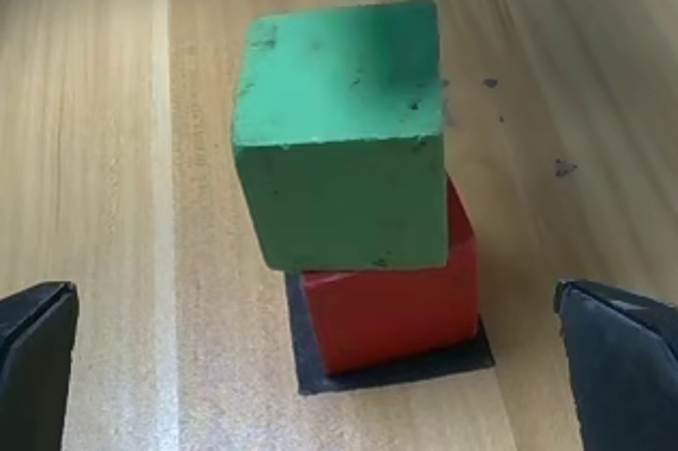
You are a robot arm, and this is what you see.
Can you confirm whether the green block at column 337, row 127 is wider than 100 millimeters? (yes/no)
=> no
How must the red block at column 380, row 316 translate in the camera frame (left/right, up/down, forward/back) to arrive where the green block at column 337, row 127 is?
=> 16 millimeters to the left, 38 millimeters up and 42 millimeters back
